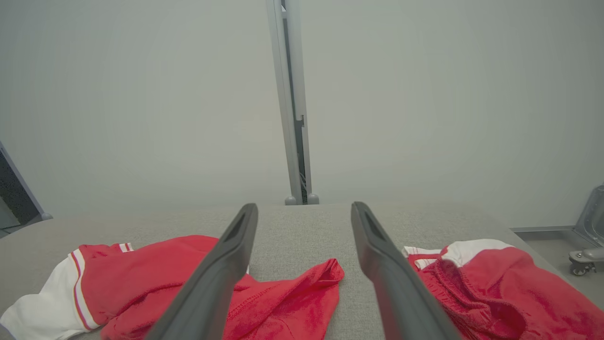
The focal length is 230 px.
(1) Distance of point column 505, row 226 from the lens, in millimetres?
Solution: About 399 millimetres from the camera.
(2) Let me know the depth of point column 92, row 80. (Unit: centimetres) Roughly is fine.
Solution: I'd estimate 65 centimetres.
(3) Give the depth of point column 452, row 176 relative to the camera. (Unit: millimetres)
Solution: 722 millimetres or so.
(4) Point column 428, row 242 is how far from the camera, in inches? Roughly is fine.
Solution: Close to 14 inches.
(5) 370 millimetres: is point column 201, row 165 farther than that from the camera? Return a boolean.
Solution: true
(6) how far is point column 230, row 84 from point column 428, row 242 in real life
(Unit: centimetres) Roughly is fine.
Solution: Just about 61 centimetres.
